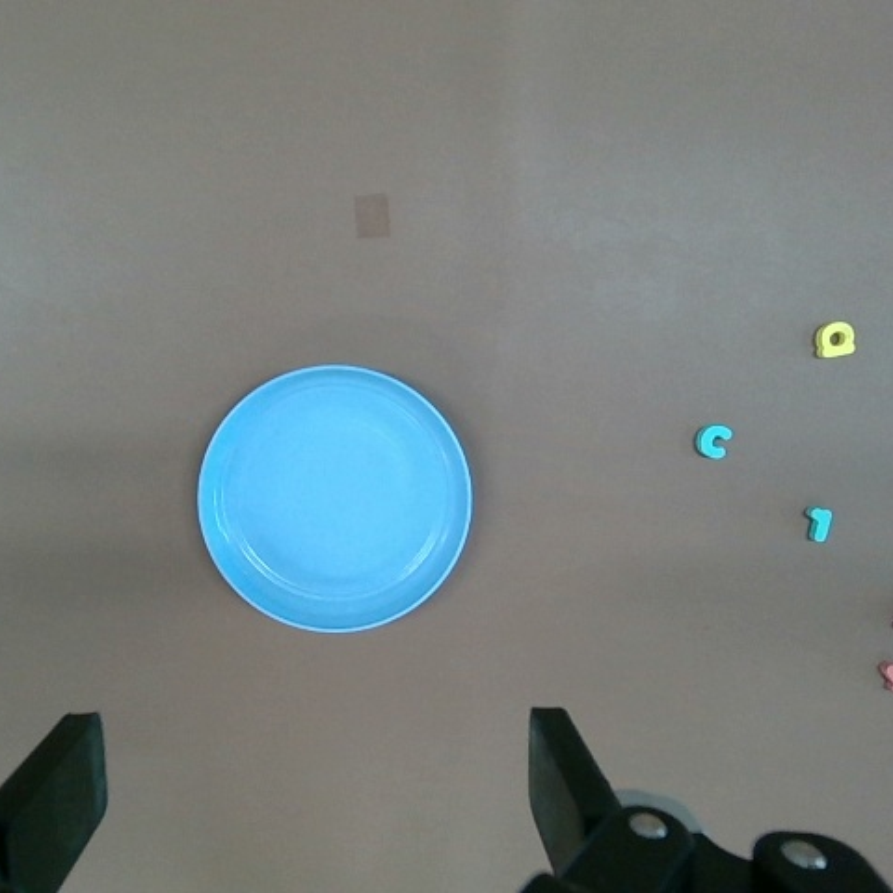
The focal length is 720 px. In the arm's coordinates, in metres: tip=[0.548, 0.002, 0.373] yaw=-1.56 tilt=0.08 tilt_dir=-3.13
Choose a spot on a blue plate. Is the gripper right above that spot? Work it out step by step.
Blue plate: pixel (333, 475)
Going straight down, the gripper lands at: (352, 451)
Offset right in the image ≈ -0.014 m
Offset up in the image ≈ -0.018 m
Image right, in the arm's axes = (cos(yaw), sin(yaw)) = (cos(-1.56), sin(-1.56)) = (0.011, -1.000)
Image up, in the arm's axes = (-sin(yaw), cos(yaw)) = (1.000, 0.011)
Move = offset right · image right + offset up · image up = -0.014 · (0.011, -1.000) + (-0.018) · (1.000, 0.011) = (-0.018, 0.014) m
Goal = tip + move = (0.548, 0.002) + (-0.018, 0.014) = (0.530, 0.016) m
Length of the move = √((-0.018)² + 0.014²) = 0.023 m
Lined up (within 0.02 m)? 0.023 ≥ 0.02, so no
